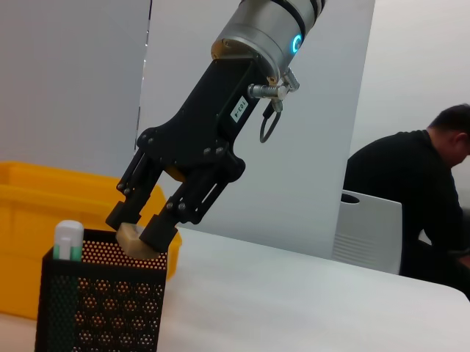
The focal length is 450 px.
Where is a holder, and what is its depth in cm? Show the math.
Position in the image: (103, 300)
Opposite edges: (39, 288), (163, 299)
Size in the image = √((163 − 39)² + (299 − 288)²) = 124 px
Actual size ≈ 6.9 cm
Distance from the camera = focal length × actual size / size in the image = 450 × 6.9 / 124 = 25.0 cm
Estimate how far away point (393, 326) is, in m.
0.509
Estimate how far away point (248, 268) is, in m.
0.639
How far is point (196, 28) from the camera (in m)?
0.834
